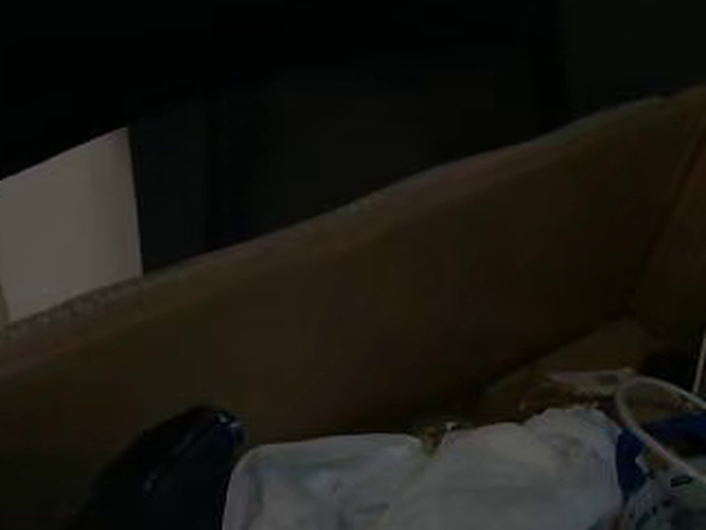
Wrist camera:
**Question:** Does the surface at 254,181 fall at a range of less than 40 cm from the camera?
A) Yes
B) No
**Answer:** B

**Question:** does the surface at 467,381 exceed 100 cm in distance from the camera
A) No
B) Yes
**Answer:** A

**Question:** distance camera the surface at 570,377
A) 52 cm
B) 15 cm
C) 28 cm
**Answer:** A

